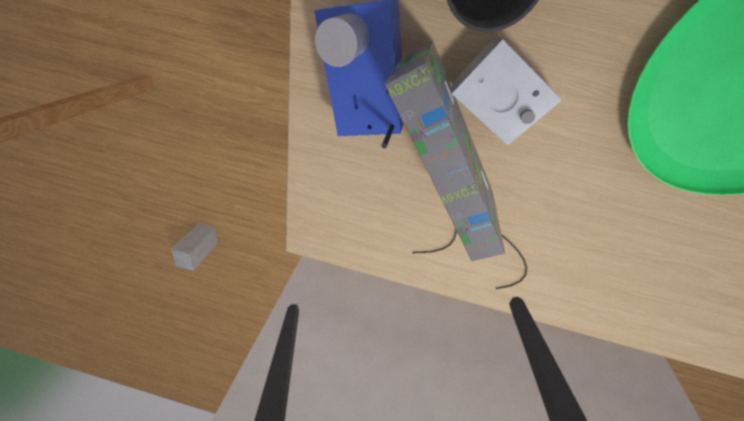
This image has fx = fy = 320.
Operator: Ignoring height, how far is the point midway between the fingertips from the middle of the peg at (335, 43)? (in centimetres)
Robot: 10.7cm
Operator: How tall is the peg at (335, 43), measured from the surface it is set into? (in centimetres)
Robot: 5.1cm
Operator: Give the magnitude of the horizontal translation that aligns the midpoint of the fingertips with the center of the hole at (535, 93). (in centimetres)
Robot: 10.2cm
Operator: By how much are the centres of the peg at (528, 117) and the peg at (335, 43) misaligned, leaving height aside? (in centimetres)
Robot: 20.2cm
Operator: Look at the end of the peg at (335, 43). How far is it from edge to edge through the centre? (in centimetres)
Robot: 3.8cm
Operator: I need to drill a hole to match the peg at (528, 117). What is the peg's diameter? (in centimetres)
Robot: 1.4cm
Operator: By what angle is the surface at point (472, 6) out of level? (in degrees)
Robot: 0°
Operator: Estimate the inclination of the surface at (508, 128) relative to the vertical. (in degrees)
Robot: 90°
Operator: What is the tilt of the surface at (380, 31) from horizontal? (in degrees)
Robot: 0°
